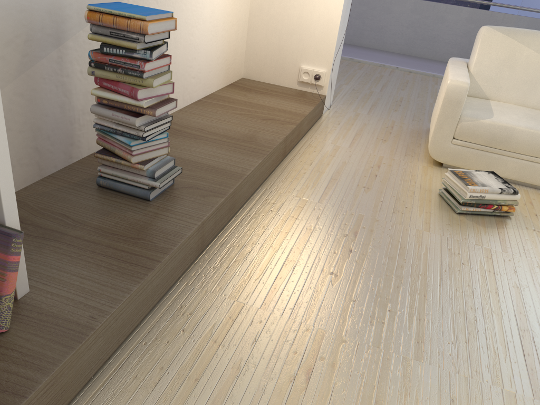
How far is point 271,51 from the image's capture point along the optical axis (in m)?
3.67

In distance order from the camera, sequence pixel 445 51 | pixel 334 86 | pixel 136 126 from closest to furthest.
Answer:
pixel 136 126 → pixel 334 86 → pixel 445 51

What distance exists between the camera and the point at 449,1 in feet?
36.1

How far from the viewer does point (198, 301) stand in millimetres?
1627

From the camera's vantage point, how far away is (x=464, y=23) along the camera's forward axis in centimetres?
641

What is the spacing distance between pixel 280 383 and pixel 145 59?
1.17m

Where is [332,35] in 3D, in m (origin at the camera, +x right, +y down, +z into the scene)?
(0.46, -1.24, 3.47)

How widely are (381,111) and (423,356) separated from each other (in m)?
2.91

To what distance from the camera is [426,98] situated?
15.4 feet

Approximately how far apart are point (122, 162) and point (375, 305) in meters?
1.11

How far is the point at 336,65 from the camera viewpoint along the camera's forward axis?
375cm

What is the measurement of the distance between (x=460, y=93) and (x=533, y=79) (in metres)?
0.74

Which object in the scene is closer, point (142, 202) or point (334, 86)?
point (142, 202)

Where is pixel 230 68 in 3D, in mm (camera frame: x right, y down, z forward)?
(-297, -1011, 3537)

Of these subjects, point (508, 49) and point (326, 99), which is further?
point (326, 99)

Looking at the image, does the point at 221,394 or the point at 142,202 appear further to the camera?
the point at 142,202

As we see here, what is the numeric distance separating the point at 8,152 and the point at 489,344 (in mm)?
1598

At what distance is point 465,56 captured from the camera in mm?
6567

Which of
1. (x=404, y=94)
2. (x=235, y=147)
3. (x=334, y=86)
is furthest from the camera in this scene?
(x=404, y=94)

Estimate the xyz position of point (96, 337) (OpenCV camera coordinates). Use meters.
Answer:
(-0.46, 0.36, 1.25)

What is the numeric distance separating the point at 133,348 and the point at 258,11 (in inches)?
114

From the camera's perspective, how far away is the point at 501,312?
179cm

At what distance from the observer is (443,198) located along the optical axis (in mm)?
2624
